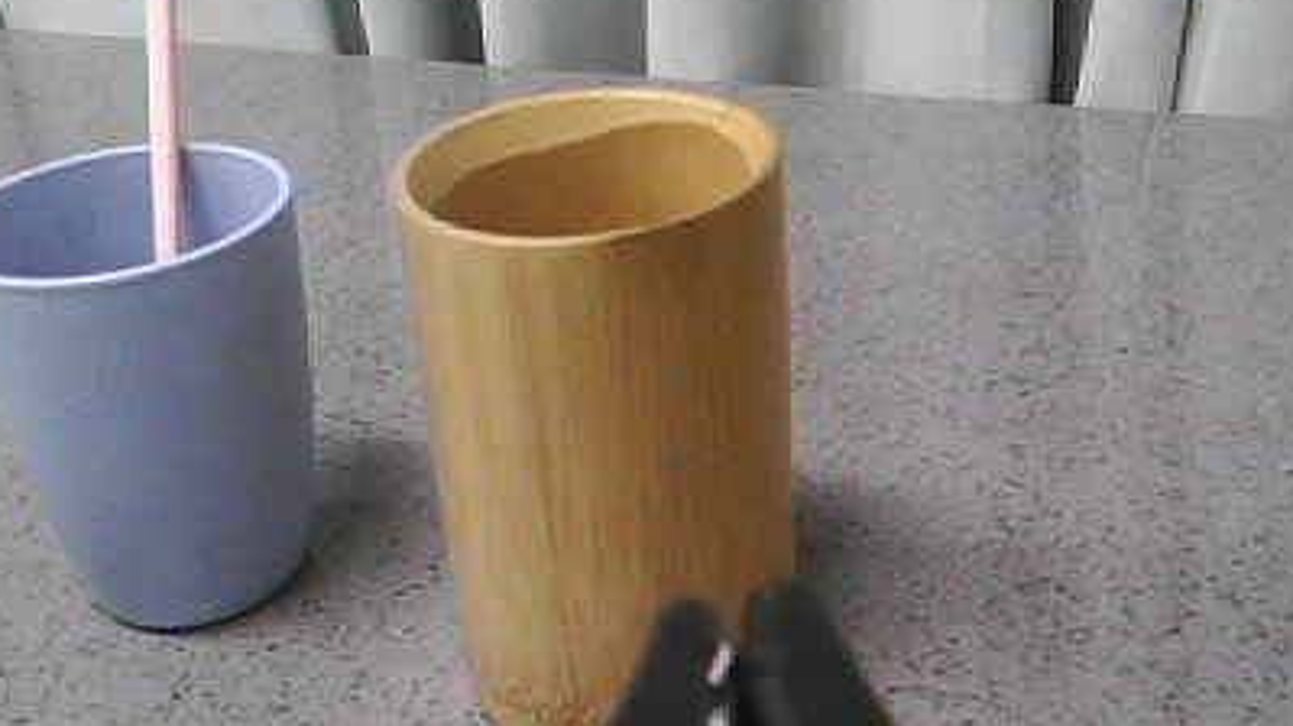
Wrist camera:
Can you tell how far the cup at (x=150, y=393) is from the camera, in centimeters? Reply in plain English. Close to 35.5 cm.
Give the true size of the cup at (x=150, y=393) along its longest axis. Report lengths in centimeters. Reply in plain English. Around 11.8 cm, longest side.
